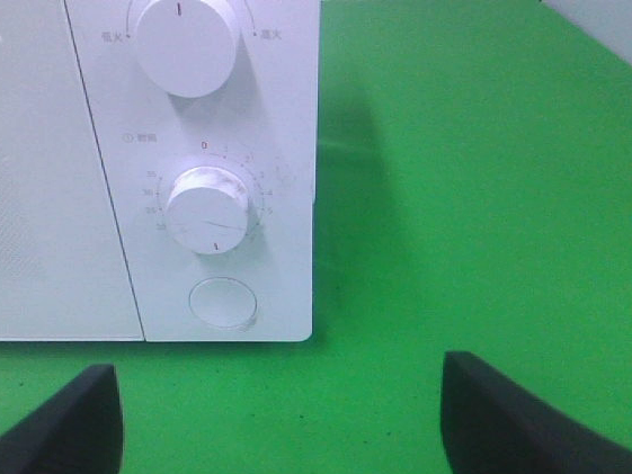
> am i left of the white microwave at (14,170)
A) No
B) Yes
A
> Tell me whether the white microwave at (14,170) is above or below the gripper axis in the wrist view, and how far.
up by 1.5 centimeters
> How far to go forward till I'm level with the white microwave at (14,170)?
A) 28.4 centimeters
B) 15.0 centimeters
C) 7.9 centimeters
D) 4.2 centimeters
B
